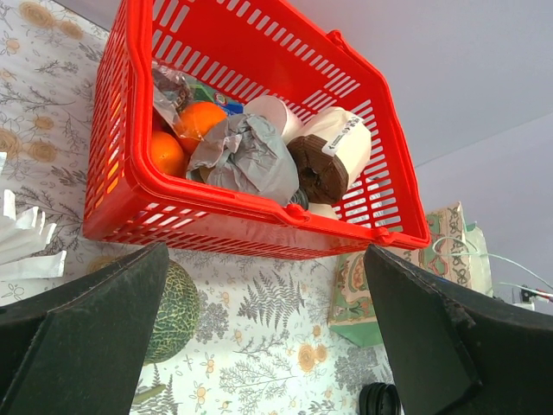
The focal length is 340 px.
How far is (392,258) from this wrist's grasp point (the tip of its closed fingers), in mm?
54

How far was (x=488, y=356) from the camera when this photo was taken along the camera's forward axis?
0.066 metres

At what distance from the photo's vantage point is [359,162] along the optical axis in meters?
0.518

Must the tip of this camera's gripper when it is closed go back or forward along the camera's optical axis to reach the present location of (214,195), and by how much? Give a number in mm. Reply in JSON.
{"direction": "forward", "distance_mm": 94}

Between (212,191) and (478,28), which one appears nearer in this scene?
(212,191)

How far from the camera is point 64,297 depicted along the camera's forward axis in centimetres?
8.4

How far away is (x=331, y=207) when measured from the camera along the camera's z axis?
0.604 metres

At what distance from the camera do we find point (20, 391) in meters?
0.065

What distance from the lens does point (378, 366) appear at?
28.34 inches

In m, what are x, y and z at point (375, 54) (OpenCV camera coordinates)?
(0.190, -0.281, 0.603)

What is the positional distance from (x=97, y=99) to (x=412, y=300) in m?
0.453

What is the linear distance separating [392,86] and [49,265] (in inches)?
26.83

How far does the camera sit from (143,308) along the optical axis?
121mm

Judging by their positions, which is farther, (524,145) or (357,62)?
(524,145)

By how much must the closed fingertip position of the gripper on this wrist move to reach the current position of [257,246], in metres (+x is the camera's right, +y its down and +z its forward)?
(-0.015, 0.032, 0.322)

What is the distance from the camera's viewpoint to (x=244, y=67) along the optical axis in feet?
1.698

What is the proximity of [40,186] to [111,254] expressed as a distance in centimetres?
11.1

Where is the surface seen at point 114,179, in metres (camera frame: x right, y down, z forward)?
(-0.136, -0.027, 0.296)

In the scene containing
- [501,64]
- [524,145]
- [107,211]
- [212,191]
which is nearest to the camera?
[212,191]

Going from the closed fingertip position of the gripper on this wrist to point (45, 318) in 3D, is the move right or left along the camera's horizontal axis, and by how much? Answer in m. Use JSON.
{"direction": "left", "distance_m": 0.045}

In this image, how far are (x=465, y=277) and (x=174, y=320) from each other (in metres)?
0.444

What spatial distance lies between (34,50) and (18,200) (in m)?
0.206

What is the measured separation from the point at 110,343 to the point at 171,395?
373 millimetres

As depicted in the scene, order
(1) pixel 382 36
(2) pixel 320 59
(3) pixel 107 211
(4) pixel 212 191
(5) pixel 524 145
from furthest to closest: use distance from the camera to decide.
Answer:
(5) pixel 524 145, (1) pixel 382 36, (2) pixel 320 59, (3) pixel 107 211, (4) pixel 212 191

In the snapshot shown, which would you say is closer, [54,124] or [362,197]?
[54,124]

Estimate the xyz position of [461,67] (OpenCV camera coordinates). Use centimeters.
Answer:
(36.6, -27.3, 63.8)

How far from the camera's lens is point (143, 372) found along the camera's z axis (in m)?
0.397
